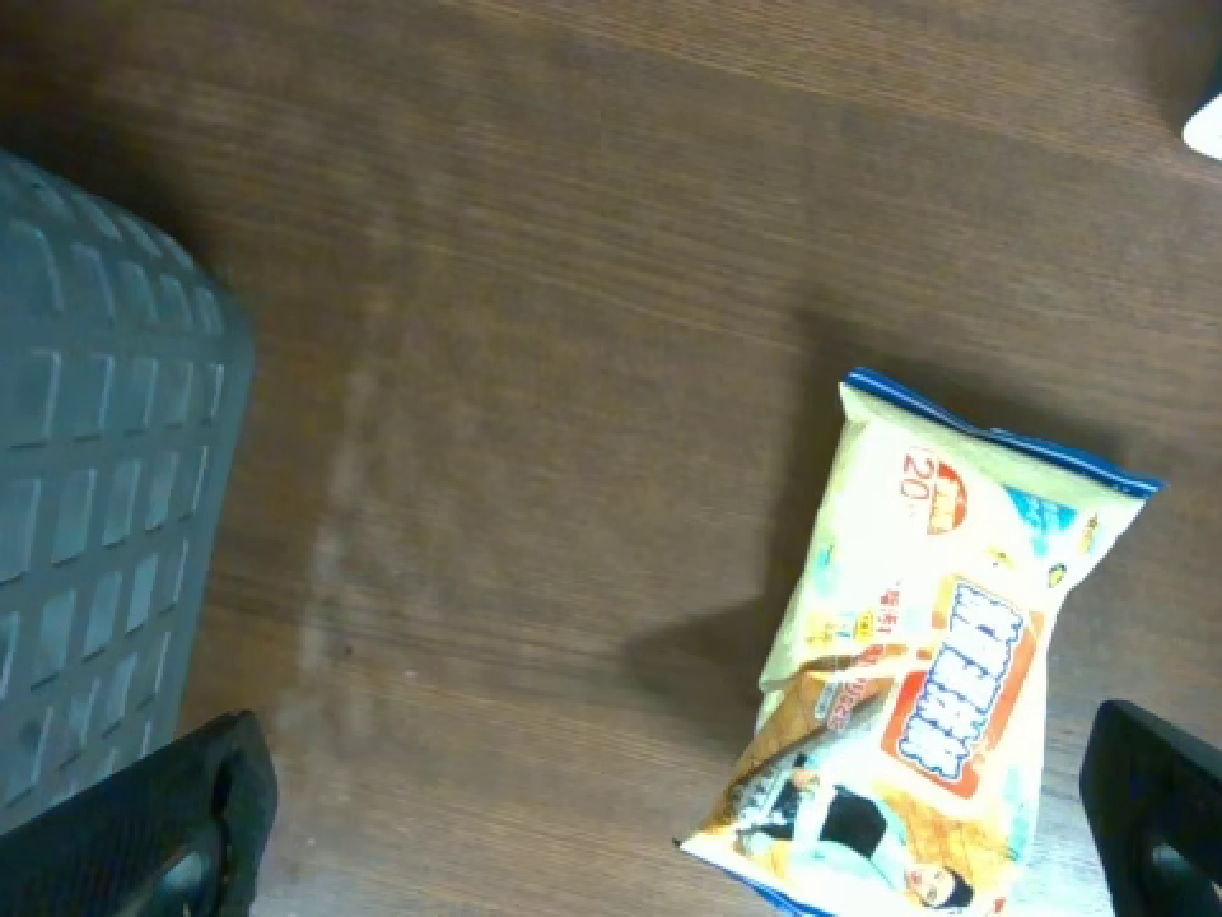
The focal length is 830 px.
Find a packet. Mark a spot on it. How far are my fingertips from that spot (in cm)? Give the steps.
Where the fingertips would meet: pixel (677, 752), depth: about 9.5 cm
Packet: pixel (871, 816), depth: about 31.2 cm
Ahead = object depth - fingertip depth = 31.2 - 9.5 = 21.7 cm
Right of the fingertips: about 7.1 cm
Down from the fingertips: about 10.1 cm
Total distance = sqrt(ahead^2 + right^2 + down^2) = sqrt(21.7^2 + 7.1^2 + 10.1^2) = 25.0 cm
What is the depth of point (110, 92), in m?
0.345
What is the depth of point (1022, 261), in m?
0.346
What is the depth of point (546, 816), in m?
0.366
